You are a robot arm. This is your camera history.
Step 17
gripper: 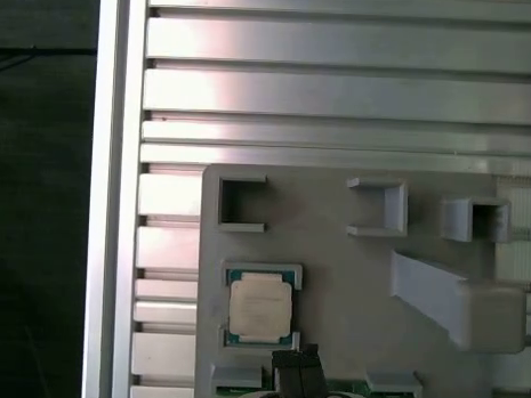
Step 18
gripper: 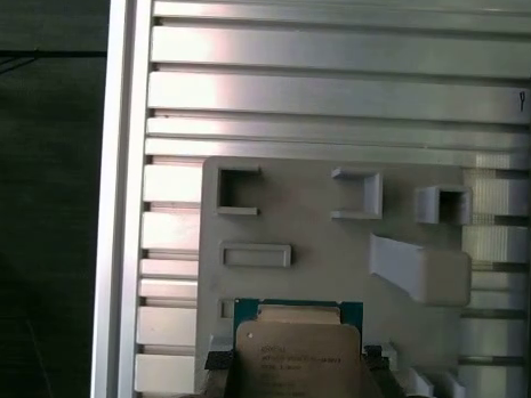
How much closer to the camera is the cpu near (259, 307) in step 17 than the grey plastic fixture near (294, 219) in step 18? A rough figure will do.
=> 58 millimetres
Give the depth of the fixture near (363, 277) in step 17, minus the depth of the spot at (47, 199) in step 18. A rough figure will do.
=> -909 millimetres
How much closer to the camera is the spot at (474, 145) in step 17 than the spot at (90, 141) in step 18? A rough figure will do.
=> 910 millimetres
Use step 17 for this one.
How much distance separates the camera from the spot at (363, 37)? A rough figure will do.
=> 343 millimetres
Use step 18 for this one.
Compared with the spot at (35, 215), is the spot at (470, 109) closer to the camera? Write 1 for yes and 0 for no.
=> 1
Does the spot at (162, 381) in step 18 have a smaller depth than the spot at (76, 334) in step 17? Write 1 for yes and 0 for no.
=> 1
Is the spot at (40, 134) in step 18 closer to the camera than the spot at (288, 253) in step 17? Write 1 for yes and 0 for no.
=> 0
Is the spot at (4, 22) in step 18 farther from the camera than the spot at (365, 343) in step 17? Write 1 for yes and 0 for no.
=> 1
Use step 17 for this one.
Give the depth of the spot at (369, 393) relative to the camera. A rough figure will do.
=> 314 millimetres
